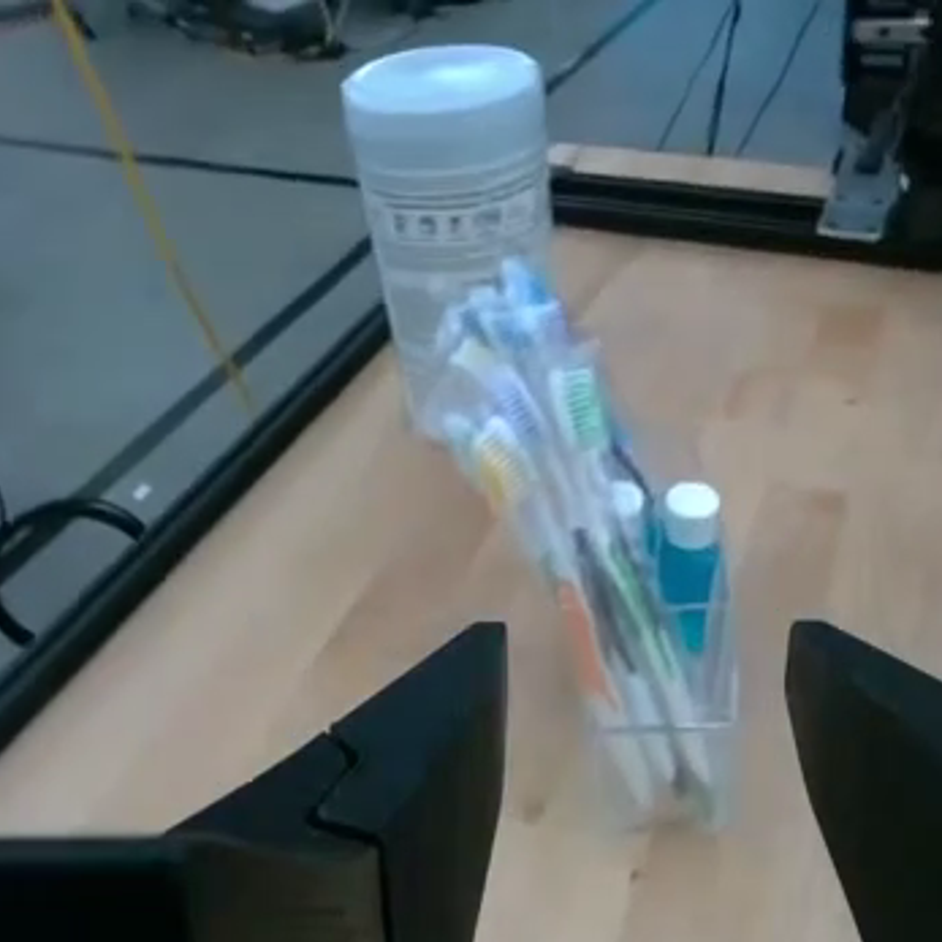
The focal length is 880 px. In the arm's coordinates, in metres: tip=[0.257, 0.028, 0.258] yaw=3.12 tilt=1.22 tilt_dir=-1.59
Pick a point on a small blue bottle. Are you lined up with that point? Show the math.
Small blue bottle: at (690, 555)
Where the gripper would land if lowered straight down: below the image
Gap right in the image ≈ 0.042 m
Gap up in the image ≈ 0.202 m
Image right, in the arm's axes = (cos(yaw), sin(yaw)) = (cos(3.12), sin(3.12)) = (-1.000, 0.022)
Image up, in the arm's axes = (-sin(yaw), cos(yaw)) = (-0.022, -1.000)
Move = gap right × image right + gap up × image up = 0.042 × (-1.000, 0.022) + 0.202 × (-0.022, -1.000) = (-0.046, -0.201) m
Goal = tip + move = (0.257, 0.028) + (-0.046, -0.201) = (0.211, -0.173) m
Distance to move = √((-0.046)² + (-0.201)²) = 0.206 m
Lined up (within 0.02 m)? 0.206 ≥ 0.02, so no
